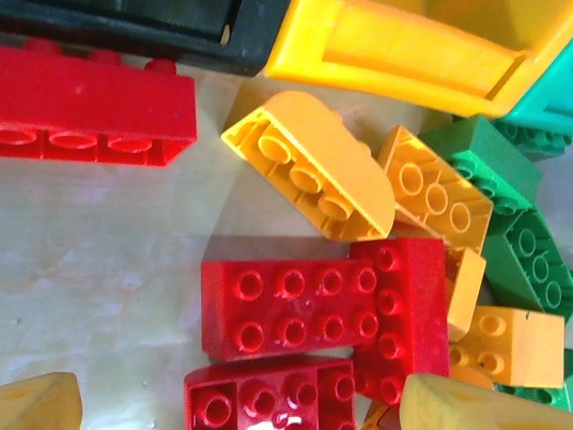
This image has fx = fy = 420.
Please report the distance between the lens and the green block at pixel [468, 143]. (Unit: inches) 6.8 inches or so.
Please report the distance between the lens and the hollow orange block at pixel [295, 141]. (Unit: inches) 5.3 inches or so.
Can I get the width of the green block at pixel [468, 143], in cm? roughly 2.3 centimeters
